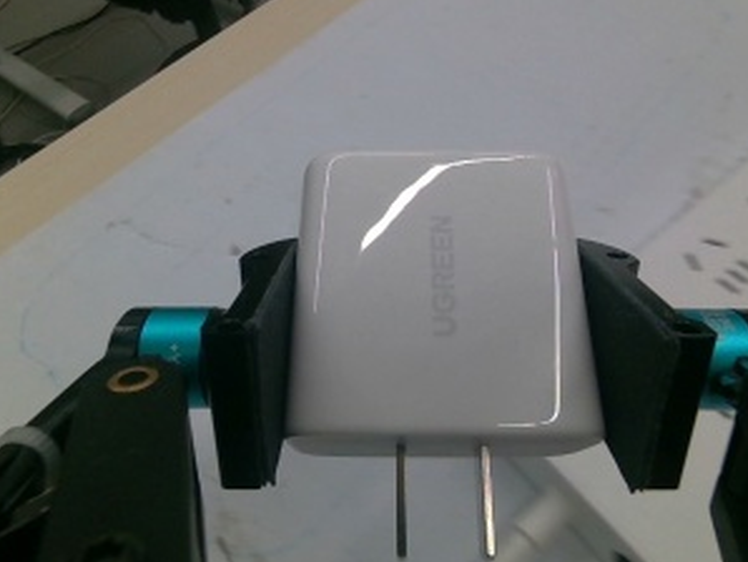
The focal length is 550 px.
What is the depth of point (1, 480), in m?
0.063
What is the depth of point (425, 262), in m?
0.095
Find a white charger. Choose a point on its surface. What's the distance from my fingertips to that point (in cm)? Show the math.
Where the fingertips would meet: pixel (430, 312), depth ≈ 11.4 cm
White charger: pixel (445, 365), depth ≈ 8.8 cm
Ahead = object depth − fingertip depth = 8.8 − 11.4 = -2.6 cm
Right of the fingertips ≈ 0.0 cm
Down from the fingertips ≈ 0.7 cm
Distance = √(ahead² + right² + down²) = √((-2.6)² + 0.0² + 0.7²) = 2.7 cm
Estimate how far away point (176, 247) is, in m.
0.263
